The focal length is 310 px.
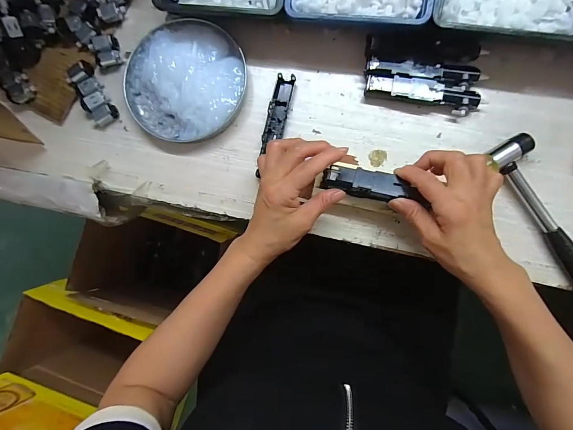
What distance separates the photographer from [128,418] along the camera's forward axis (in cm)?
24.2

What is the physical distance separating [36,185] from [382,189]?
0.41 metres

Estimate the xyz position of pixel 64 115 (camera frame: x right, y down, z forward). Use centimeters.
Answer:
(-27.8, -12.4, 39.4)

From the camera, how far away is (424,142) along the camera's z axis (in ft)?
1.15

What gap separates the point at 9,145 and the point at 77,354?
24.84 inches

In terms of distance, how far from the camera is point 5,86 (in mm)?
385

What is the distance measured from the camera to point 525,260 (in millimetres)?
339

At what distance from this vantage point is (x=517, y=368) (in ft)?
0.97

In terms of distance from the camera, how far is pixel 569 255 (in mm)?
321

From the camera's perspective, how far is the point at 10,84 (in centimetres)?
38.6

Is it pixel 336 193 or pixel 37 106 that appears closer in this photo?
pixel 336 193

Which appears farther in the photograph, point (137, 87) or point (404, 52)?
point (137, 87)

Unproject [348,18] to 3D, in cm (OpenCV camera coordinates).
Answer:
(6.3, -19.9, 31.8)

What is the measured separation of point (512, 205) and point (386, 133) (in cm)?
15.6

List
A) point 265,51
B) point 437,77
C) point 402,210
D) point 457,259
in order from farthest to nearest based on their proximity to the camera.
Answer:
point 265,51, point 437,77, point 402,210, point 457,259

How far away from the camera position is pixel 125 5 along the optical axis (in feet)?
1.28

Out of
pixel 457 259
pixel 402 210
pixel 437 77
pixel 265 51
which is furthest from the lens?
pixel 265 51

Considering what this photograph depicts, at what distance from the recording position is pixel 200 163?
0.38 m

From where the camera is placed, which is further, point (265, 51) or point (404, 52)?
point (265, 51)

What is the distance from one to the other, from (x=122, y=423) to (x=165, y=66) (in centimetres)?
35.2

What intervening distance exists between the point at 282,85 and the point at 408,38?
0.478 feet

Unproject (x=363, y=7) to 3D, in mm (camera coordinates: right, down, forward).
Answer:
(78, -210, 317)

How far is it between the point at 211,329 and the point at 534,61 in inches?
17.64
